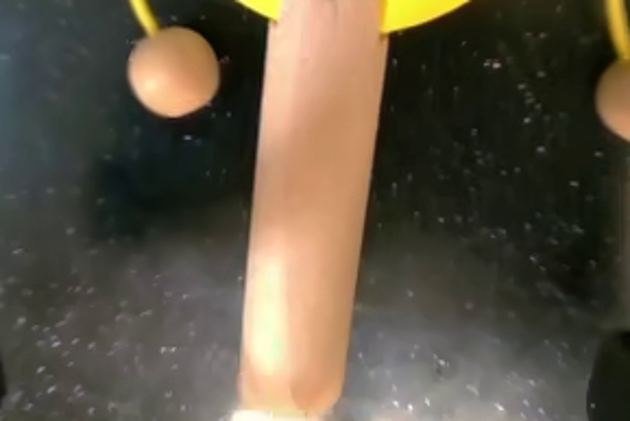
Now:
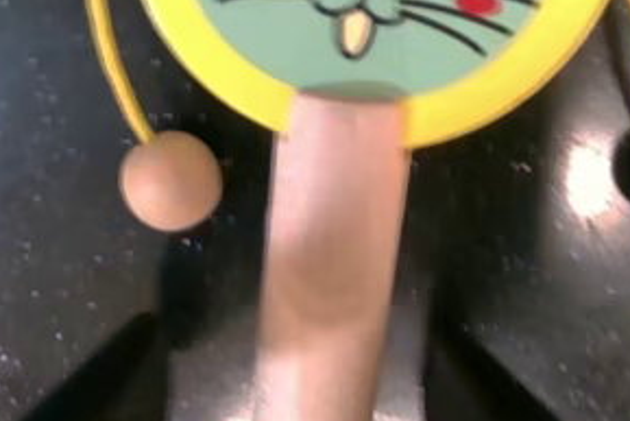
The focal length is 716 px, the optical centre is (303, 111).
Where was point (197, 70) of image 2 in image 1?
out of view
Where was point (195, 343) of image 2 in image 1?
[195, 236]
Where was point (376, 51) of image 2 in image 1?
out of view
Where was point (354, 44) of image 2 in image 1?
out of view
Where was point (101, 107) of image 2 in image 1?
[112, 10]
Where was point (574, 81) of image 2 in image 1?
out of view
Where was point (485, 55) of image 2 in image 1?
out of view
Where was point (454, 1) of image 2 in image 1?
out of view
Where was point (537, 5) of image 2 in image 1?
out of view
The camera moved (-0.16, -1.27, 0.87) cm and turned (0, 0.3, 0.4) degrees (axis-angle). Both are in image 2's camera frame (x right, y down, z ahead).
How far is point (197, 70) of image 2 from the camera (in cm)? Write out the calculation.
In image 1: out of view, so can't triangulate
Depth by eye ~ 6.7 cm
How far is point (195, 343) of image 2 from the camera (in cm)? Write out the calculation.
In image 1: (195, 236)
Lens distortion: small
With the camera's turn undone = (195, 236) rotated by (0, -0.3, -0.4) degrees = (192, 237)
Shift in y = 237 - 343 = -106 px
Pixels from centre = 237 - 111 = 126 px
Depth = (focal length * move down - pixels from centre * move ahead) / shift = (716 * (-1.27) - 126 * 0.87) / (-106) = (-909.32 - 109.62) / (-106) = -1018.94 / (-106) = 9.6 cm
